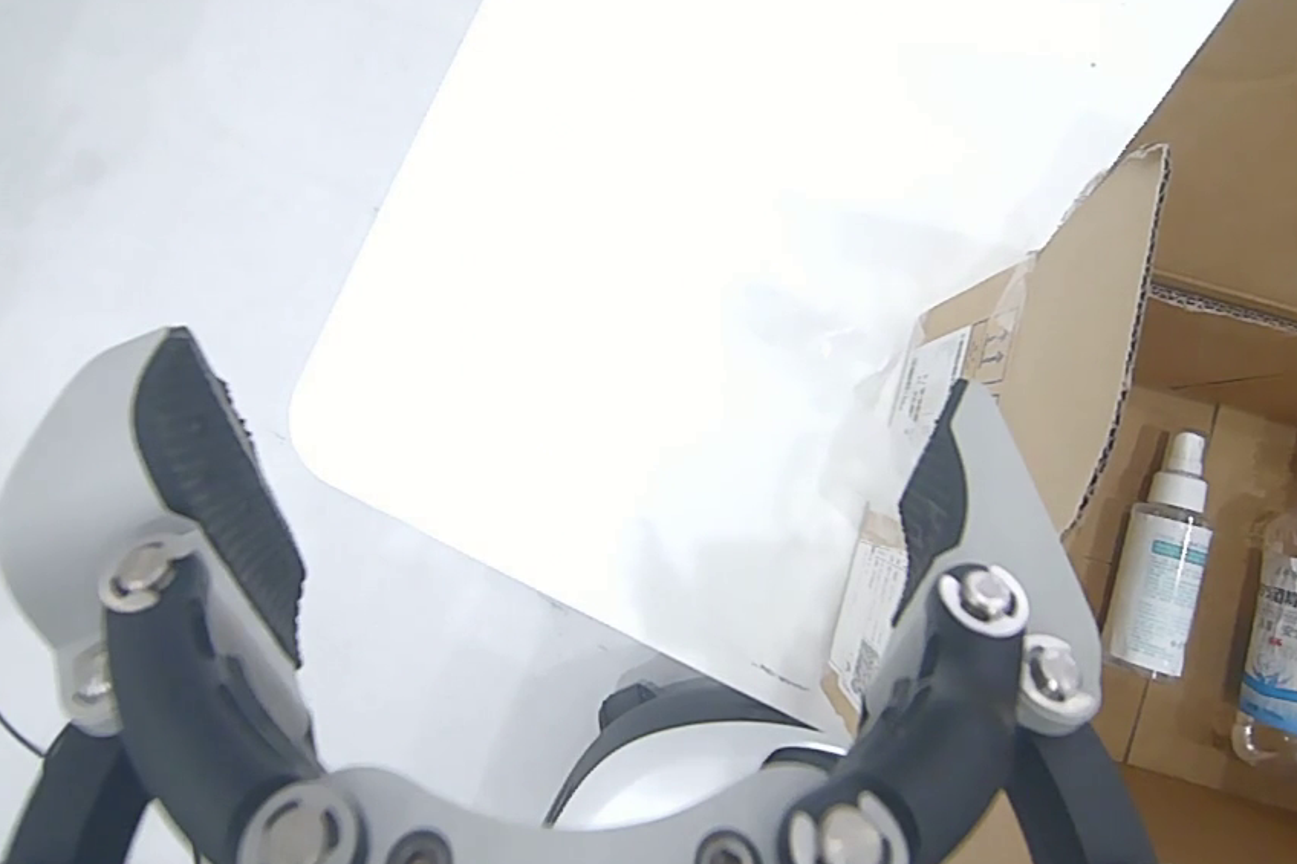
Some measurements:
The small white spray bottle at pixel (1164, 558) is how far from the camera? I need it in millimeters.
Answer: 388 mm
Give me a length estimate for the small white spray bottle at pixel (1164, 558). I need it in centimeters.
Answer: 13.6 cm
